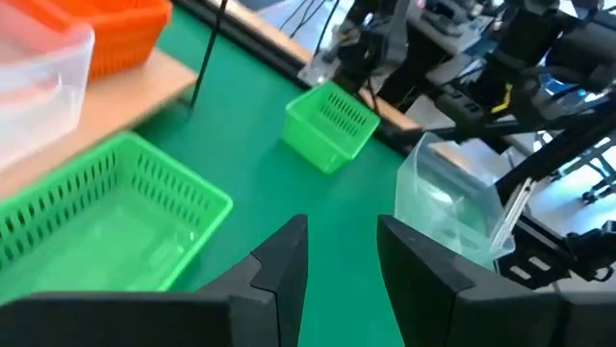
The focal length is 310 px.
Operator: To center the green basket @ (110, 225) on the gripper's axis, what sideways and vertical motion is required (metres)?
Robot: Shift 0.181 m to the left and 0.073 m down.
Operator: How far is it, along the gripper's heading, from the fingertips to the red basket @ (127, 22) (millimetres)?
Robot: I'd say 208 mm.
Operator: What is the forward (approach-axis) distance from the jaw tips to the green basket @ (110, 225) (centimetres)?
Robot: Roughly 13.6 cm ahead of the tips.
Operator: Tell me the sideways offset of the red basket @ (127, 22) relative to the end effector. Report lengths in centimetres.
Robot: Maybe 17.4 cm to the left.
